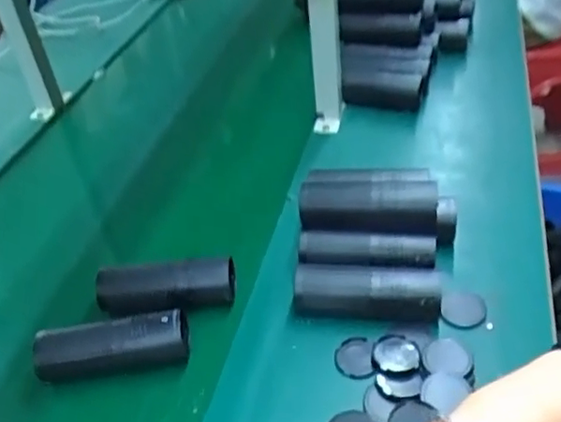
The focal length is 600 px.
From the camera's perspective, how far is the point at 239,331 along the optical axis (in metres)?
0.705

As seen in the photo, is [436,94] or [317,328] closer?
[317,328]

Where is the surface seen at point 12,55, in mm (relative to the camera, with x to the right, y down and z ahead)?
(-496, -287, 1118)

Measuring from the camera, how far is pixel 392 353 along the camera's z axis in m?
0.646

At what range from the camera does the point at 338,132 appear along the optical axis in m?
1.035

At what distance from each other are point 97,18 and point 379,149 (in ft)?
2.681

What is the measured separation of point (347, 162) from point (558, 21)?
3.996ft

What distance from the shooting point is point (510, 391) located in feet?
1.210

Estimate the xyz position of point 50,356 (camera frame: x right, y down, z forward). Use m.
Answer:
(-0.251, 0.159, 0.659)

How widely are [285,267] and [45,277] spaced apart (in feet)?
3.784

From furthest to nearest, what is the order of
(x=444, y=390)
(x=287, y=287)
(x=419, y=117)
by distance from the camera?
(x=419, y=117) → (x=287, y=287) → (x=444, y=390)

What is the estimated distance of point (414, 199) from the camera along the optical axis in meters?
0.706

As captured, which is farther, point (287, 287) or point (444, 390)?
point (287, 287)

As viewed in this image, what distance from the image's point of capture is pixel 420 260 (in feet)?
2.313

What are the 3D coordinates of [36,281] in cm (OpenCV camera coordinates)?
(-68.6, 19.9, 170.2)

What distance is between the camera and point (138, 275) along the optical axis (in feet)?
2.388

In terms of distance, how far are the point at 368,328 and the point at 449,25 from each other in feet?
2.557

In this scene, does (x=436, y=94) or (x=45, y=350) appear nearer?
(x=45, y=350)

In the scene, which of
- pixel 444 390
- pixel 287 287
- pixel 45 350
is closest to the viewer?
pixel 444 390

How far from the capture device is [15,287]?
1708 mm

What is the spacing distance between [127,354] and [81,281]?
114.9 cm

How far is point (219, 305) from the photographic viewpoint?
73.8cm

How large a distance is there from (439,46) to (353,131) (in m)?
0.312
